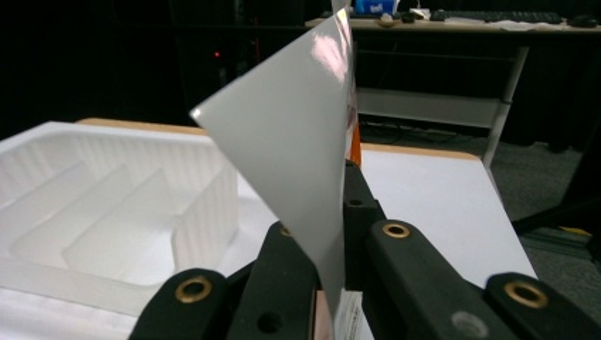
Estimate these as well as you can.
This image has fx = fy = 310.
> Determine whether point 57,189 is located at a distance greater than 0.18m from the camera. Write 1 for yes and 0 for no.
1
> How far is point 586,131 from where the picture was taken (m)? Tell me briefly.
Close to 1.75m.
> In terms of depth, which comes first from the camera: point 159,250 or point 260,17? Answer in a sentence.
The closer one is point 159,250.
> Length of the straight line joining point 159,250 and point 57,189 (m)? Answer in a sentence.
I'd say 0.12m.
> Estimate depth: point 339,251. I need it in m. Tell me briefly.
Estimated at 0.08m.
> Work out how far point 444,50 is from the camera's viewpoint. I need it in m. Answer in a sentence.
It's about 1.53m away.
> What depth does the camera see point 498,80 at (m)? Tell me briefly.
1.48m.
